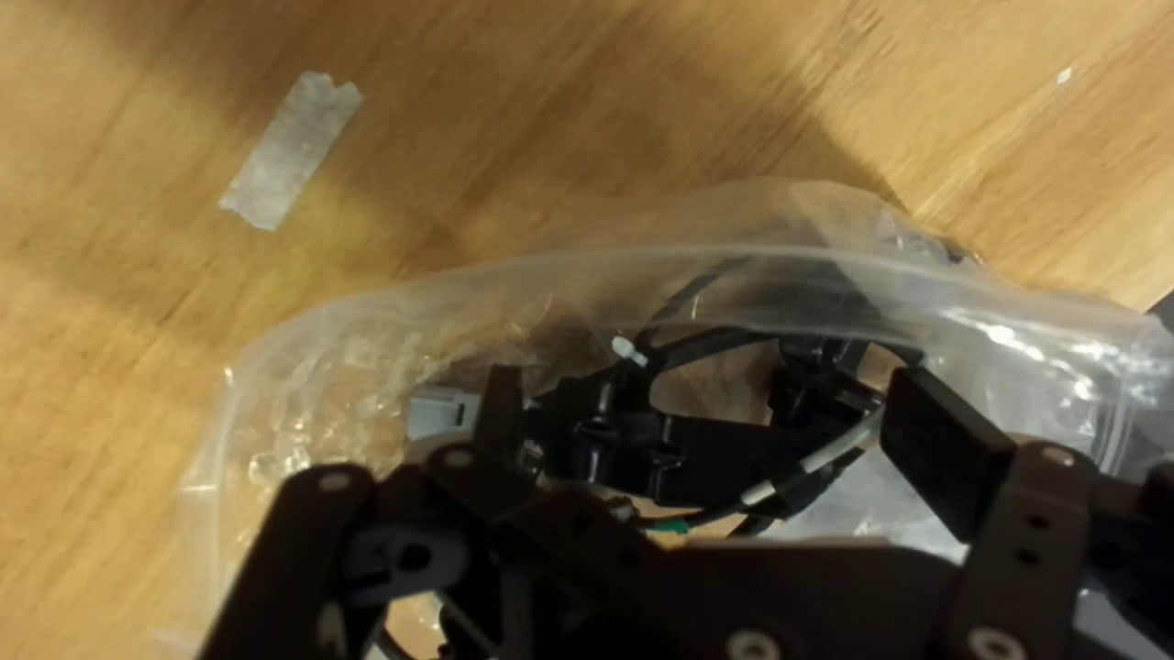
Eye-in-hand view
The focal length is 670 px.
What depth would a depth sensor at the camera report for the tape strip at (x=315, y=111), in inches? No need to be exact.
Answer: Close to 6 inches.
